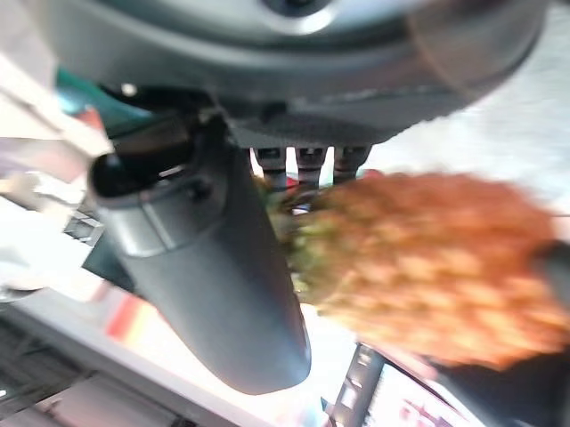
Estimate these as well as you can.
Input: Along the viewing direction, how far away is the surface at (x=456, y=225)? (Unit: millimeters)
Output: 126 mm
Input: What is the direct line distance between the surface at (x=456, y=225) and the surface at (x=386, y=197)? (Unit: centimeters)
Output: 3.4 cm
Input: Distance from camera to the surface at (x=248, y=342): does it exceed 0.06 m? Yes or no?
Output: yes
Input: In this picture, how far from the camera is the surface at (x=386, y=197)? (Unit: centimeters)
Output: 14.2 cm
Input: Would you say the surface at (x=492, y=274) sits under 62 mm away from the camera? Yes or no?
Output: no
